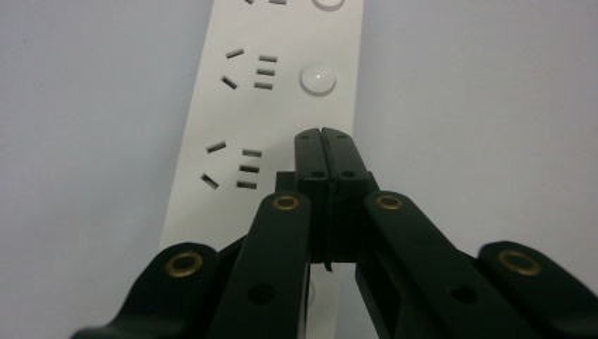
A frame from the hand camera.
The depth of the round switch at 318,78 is 13.4 centimetres.
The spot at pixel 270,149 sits 12.7 centimetres from the camera.
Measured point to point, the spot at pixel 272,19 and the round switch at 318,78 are 3.7 centimetres apart.
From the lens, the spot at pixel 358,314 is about 14.1 centimetres away.
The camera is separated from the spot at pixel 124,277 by 13.9 centimetres.
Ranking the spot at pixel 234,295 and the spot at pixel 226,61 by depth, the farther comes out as the spot at pixel 226,61.
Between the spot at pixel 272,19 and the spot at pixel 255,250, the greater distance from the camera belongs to the spot at pixel 272,19.
